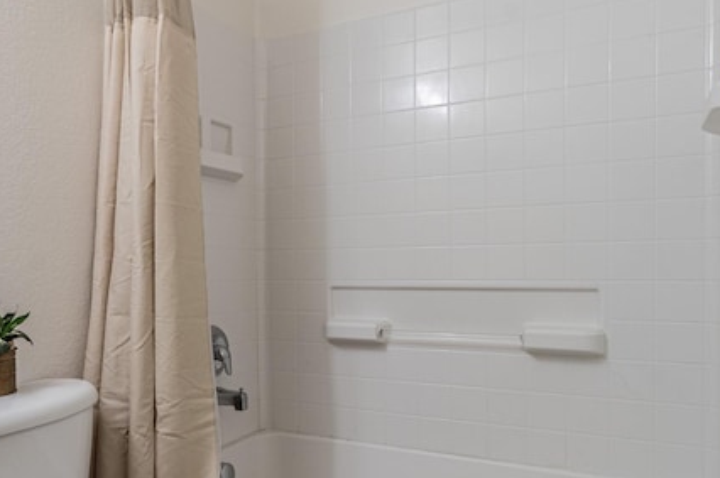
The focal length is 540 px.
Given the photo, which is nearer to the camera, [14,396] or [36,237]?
[14,396]

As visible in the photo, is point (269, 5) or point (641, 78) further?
point (269, 5)

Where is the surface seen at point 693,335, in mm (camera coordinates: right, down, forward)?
(930, 267, 1410)

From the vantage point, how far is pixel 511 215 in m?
1.68

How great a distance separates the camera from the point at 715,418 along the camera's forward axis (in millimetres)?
1375

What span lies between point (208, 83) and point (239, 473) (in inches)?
53.3

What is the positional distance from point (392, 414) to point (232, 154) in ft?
3.61

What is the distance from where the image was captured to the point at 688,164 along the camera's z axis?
4.72ft

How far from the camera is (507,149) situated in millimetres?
1694

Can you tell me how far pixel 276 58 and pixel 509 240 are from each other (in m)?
1.15

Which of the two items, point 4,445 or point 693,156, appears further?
point 693,156

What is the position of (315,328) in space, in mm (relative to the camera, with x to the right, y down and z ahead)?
(-159, 335, 2020)

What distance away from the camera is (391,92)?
191 centimetres

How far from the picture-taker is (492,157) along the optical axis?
5.64 feet

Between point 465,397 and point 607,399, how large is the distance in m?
0.44

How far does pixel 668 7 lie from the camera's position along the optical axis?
1.48 m

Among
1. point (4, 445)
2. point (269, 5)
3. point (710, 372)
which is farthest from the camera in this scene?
point (269, 5)

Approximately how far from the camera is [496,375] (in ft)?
5.52

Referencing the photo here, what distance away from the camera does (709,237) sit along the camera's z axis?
1.41 m

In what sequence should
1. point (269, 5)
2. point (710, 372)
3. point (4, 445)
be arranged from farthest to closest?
point (269, 5)
point (710, 372)
point (4, 445)

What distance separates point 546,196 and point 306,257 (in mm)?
902

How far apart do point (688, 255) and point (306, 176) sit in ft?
4.29

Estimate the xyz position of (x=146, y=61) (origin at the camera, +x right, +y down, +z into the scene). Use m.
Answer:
(-0.54, -0.45, 1.49)
